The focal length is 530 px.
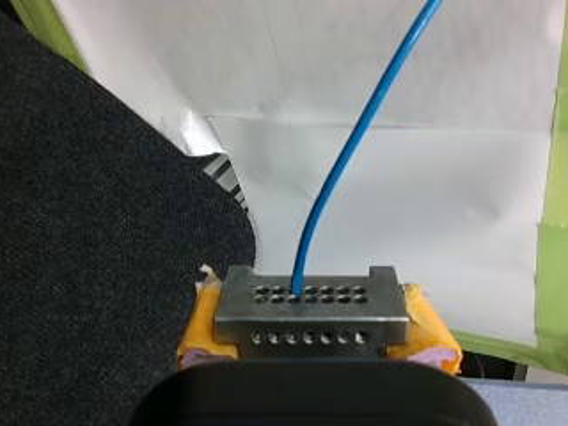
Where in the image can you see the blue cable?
(345,158)

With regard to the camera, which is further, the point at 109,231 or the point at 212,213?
the point at 212,213

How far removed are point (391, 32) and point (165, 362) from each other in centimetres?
28.6

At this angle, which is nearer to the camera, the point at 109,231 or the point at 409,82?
the point at 409,82

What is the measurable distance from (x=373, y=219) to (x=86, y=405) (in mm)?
246

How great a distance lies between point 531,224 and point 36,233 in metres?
0.34

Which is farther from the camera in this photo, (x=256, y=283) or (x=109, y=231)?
(x=109, y=231)

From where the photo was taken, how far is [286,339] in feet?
0.38

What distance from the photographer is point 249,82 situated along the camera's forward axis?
16.19 inches

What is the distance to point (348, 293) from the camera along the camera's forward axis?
12.2 centimetres

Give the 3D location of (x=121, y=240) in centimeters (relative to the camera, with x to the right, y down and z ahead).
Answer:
(-12.7, 2.2, 42.3)

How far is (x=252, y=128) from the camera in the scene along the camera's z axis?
17.40 inches

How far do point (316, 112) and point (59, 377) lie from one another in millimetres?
255

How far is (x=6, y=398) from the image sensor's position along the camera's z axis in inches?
13.51

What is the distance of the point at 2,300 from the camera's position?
363 mm

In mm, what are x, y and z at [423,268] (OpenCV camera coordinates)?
(109, 44, 415)

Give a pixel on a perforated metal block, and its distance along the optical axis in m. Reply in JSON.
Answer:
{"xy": [313, 307], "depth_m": 0.117}

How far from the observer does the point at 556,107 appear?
29.0cm

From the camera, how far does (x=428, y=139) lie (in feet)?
1.14
